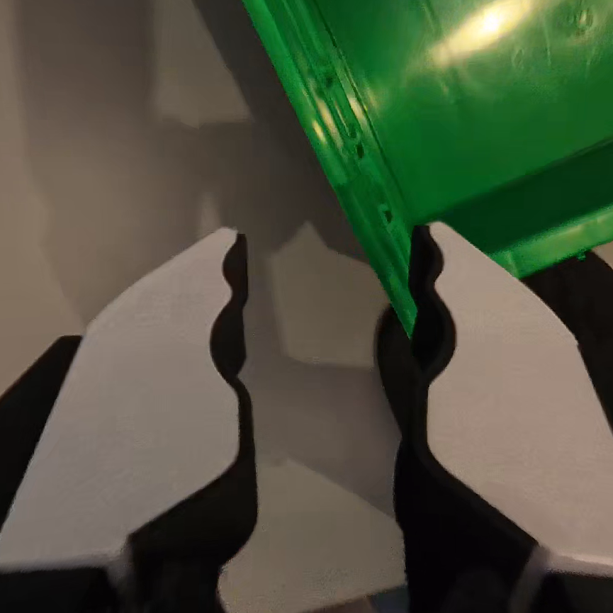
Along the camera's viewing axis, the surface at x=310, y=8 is 205 millimeters out.
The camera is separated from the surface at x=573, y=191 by 223 millimeters.
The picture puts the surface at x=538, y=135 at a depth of 239 millimeters.
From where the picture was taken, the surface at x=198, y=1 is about 221 millimeters away.
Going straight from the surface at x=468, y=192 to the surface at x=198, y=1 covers 139 millimeters.
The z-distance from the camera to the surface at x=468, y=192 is 253 millimeters.
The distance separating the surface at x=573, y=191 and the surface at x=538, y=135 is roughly 33 millimeters.
